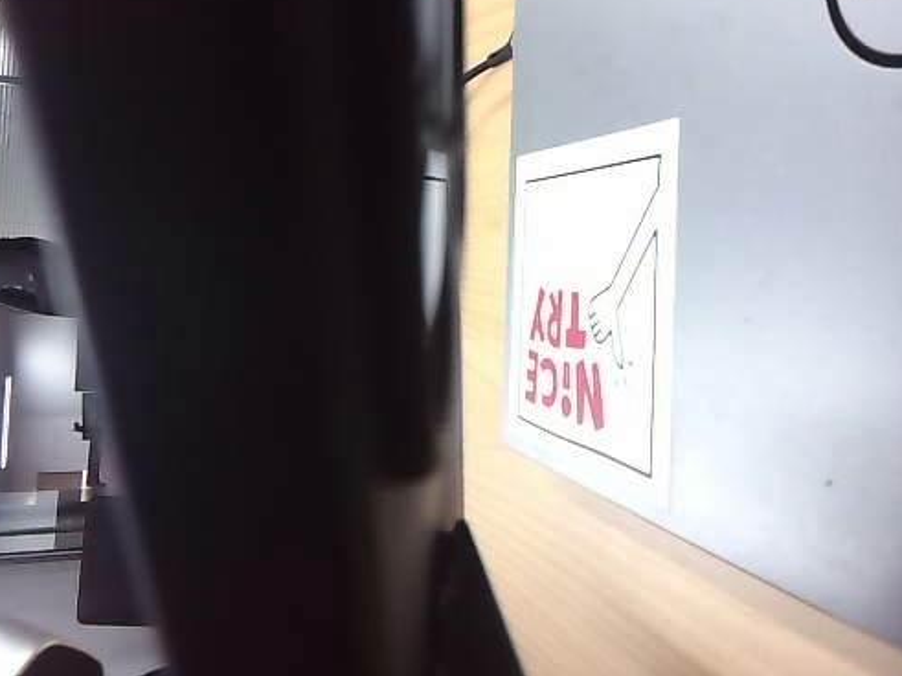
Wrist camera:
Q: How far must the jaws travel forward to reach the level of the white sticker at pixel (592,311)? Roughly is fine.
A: 5 inches
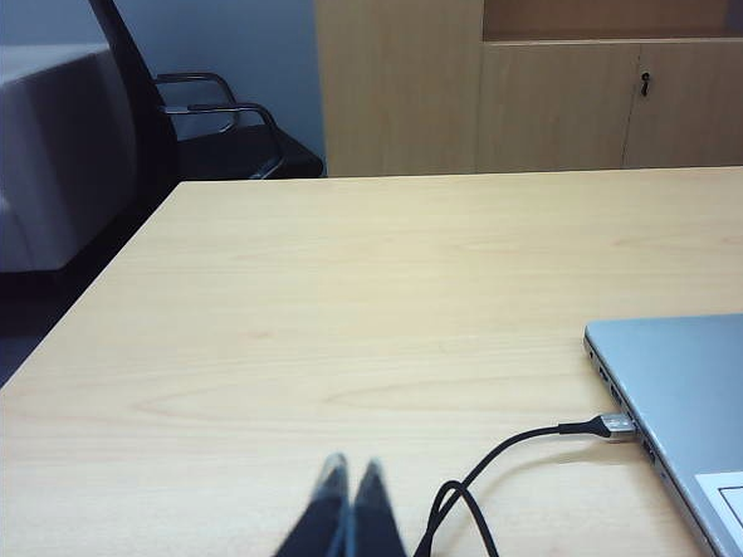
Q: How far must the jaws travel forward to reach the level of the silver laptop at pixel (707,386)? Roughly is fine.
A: 7 inches
